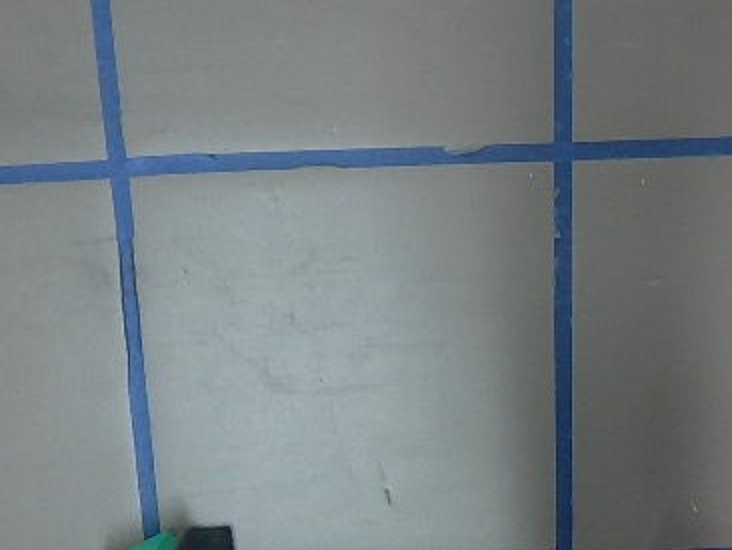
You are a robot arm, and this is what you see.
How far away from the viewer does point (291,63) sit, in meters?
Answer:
I'd say 0.504 meters.
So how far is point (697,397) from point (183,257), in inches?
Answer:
~11.7 inches
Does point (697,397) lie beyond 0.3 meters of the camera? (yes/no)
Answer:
yes
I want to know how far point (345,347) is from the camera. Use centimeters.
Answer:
Somewhere near 52.5 centimeters.
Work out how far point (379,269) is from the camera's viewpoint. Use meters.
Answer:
Approximately 0.517 meters.
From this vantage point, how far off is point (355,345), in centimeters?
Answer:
The depth is 52.4 centimeters.
